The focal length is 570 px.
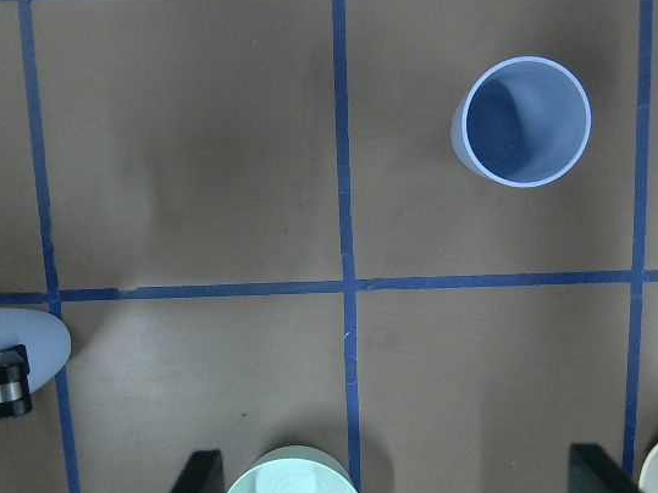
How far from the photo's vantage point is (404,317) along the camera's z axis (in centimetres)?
46.7

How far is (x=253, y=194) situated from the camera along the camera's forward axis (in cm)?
45.7

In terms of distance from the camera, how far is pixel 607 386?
1.534 feet

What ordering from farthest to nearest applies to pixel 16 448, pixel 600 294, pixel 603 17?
pixel 16 448
pixel 600 294
pixel 603 17

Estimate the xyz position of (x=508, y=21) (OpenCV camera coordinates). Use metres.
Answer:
(0.137, -0.172, 0.431)

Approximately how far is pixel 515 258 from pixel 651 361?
0.147 m

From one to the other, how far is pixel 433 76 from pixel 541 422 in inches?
11.85

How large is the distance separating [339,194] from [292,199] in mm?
38

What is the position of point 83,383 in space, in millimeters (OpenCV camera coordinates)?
(-207, 116, 486)

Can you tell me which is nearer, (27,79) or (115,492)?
(27,79)

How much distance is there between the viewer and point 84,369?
484 mm

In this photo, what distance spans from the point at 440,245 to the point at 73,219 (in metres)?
0.296

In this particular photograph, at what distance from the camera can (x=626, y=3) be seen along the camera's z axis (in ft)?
1.395

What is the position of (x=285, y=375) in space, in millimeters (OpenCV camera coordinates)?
(-37, 108, 478)

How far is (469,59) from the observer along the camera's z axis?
436mm

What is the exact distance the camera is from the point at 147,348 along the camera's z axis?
1.572 feet

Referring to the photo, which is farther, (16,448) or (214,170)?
(16,448)

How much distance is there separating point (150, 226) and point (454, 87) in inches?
10.44

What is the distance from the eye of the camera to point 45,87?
0.452 m

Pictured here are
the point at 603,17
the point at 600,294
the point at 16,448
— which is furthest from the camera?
the point at 16,448

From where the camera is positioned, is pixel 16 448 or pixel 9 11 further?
pixel 16 448

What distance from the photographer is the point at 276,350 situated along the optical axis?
47.5cm
